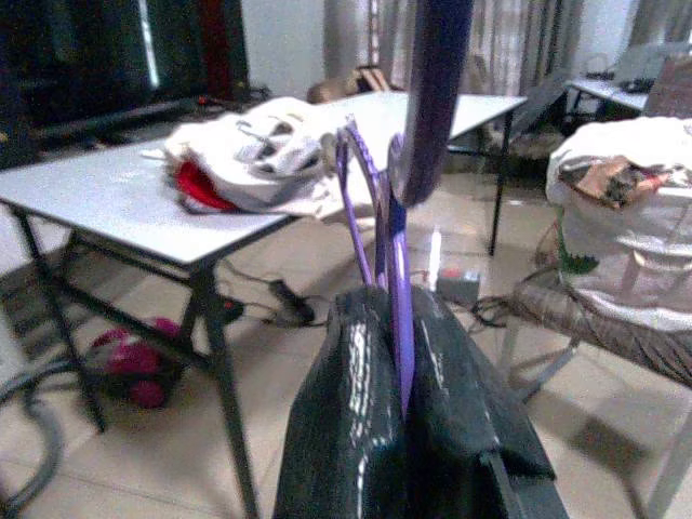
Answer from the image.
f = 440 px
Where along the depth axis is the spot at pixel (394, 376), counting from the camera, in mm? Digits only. 67
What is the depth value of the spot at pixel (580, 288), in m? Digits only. 0.89
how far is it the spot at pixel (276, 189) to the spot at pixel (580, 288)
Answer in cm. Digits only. 65
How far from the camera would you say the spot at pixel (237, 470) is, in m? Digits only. 0.75
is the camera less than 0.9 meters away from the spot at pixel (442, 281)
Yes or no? No
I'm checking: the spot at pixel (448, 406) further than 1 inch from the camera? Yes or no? Yes
